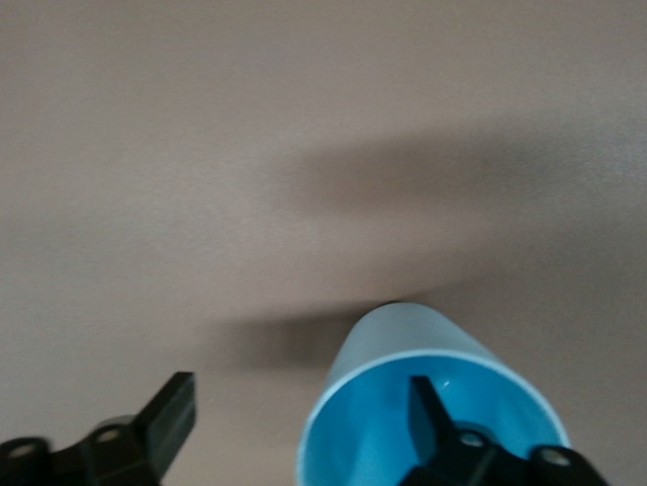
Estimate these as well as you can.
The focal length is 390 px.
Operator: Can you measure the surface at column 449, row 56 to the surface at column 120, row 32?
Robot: The direct distance between the surface at column 449, row 56 and the surface at column 120, row 32 works out to 15.4 cm.
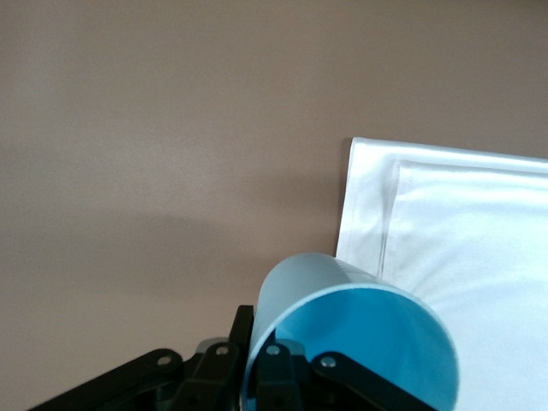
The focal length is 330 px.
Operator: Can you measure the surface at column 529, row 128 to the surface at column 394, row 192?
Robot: The direct distance between the surface at column 529, row 128 and the surface at column 394, row 192 works out to 13.8 cm.
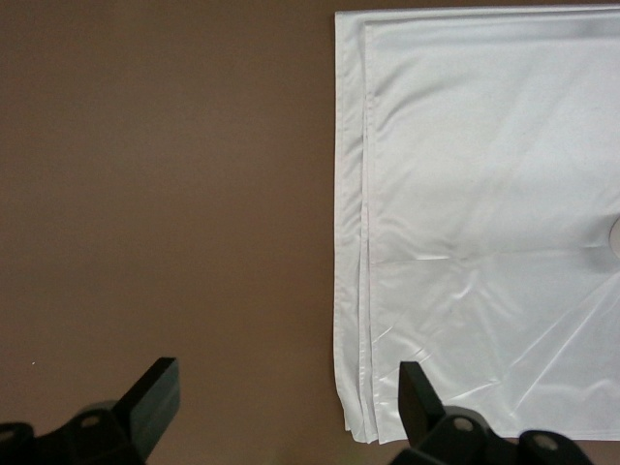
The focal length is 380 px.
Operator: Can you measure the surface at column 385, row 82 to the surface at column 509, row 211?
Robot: The direct distance between the surface at column 385, row 82 and the surface at column 509, row 211 works out to 27.9 cm.
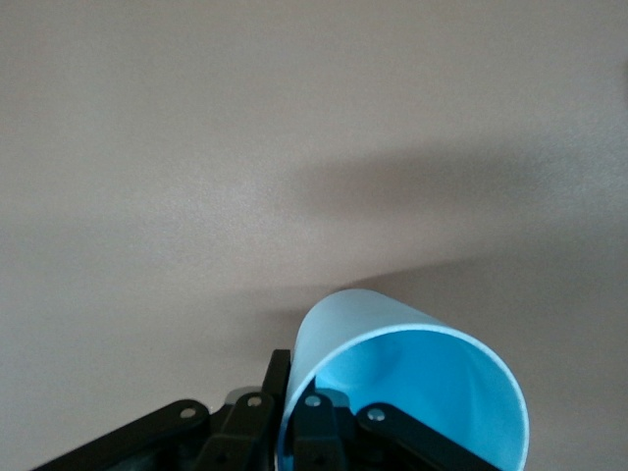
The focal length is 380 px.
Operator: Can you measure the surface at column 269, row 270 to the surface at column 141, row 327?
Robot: The direct distance between the surface at column 269, row 270 and the surface at column 141, row 327 works out to 8.4 cm.
